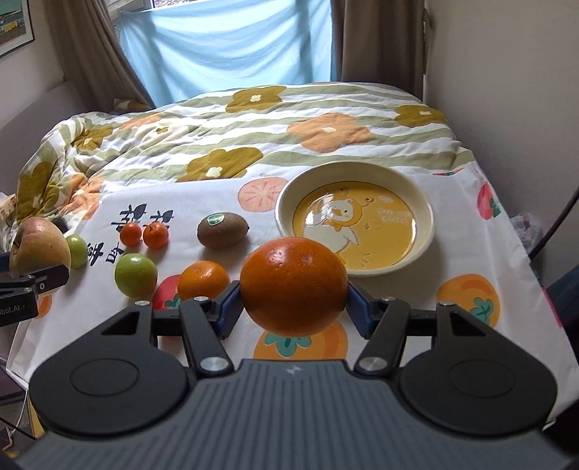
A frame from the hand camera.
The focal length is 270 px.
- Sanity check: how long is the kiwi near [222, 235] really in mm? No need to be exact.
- 67 millimeters
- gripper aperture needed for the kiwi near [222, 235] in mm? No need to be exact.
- 45 millimeters
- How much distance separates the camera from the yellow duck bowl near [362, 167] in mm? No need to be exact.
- 391 millimeters
